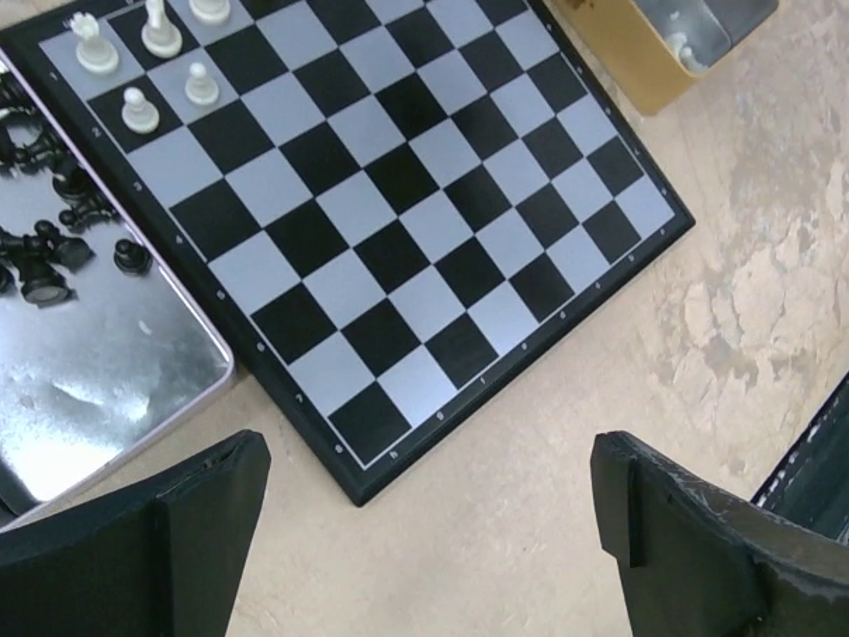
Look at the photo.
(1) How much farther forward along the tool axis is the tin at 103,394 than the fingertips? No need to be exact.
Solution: 0.09 m
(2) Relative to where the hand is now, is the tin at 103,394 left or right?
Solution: Left
